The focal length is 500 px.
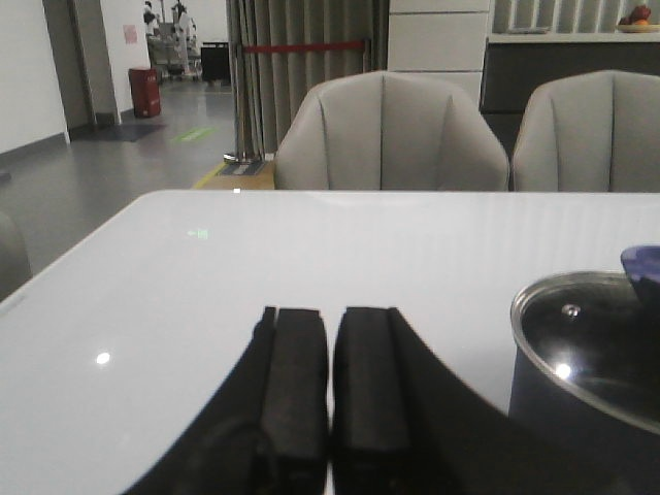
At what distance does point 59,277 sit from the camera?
1.797 feet

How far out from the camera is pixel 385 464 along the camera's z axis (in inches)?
3.00

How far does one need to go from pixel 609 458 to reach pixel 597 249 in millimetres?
441

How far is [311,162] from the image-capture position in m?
1.062

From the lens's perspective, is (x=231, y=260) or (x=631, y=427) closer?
(x=631, y=427)

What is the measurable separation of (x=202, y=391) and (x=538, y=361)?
0.251 meters

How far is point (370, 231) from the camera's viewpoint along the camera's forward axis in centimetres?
70.6

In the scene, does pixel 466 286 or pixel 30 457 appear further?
pixel 466 286

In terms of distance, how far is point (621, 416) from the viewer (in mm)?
247

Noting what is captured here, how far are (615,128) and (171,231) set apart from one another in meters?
0.954

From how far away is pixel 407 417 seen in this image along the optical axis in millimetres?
81

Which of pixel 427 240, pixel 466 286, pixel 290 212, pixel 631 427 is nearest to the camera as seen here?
pixel 631 427

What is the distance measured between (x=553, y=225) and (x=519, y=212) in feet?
0.190

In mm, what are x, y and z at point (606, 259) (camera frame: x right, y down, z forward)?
(333, 42, 615)

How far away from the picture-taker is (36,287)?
53.2cm

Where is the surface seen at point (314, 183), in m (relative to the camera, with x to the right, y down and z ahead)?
(-0.036, -0.088, 1.068)

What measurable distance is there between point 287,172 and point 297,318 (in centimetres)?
92.5

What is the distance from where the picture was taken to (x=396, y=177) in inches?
44.59

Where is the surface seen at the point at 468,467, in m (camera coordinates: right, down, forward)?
(0.017, 0.030, 0.062)

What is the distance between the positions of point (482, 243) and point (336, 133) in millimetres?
526

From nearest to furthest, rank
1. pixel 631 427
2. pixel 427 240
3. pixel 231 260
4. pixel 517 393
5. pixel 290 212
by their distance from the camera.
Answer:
pixel 631 427
pixel 517 393
pixel 231 260
pixel 427 240
pixel 290 212

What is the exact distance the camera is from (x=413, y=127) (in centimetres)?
110.8

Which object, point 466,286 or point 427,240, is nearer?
point 466,286
